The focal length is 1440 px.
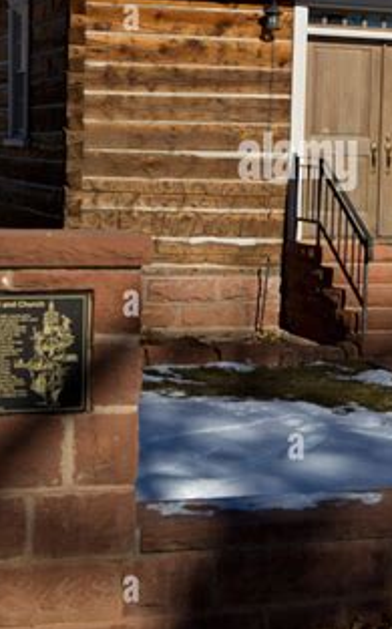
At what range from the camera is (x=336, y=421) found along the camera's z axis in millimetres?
9374

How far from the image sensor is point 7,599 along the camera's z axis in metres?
5.79

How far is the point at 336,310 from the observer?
42.2ft

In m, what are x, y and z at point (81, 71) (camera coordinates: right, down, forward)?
(-1.06, -2.25, 13.32)

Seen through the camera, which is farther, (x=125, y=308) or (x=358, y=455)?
(x=358, y=455)

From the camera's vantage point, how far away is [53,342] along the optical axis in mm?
5763

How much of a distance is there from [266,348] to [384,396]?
1.96m

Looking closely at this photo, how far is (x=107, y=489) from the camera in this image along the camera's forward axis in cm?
590

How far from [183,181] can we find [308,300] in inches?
65.6

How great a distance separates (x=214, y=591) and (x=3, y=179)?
11.5 metres

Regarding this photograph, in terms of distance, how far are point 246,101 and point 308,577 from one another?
8.38 metres

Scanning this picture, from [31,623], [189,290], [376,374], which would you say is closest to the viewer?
[31,623]

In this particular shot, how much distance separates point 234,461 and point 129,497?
6.88 feet

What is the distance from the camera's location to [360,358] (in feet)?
40.5

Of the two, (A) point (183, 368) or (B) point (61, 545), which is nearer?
(B) point (61, 545)

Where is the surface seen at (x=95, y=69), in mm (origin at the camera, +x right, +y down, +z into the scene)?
(-935, -2274, 13355)

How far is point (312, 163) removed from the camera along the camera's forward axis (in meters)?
14.3

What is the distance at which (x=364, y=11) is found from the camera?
14.3 m

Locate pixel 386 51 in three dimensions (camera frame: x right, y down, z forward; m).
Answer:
(1.94, -2.68, 14.46)

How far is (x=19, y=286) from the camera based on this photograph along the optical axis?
18.7 ft

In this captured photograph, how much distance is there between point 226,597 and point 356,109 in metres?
9.17

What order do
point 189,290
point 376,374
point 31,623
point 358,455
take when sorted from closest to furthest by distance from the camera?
point 31,623
point 358,455
point 376,374
point 189,290

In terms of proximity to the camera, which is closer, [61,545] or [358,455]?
[61,545]
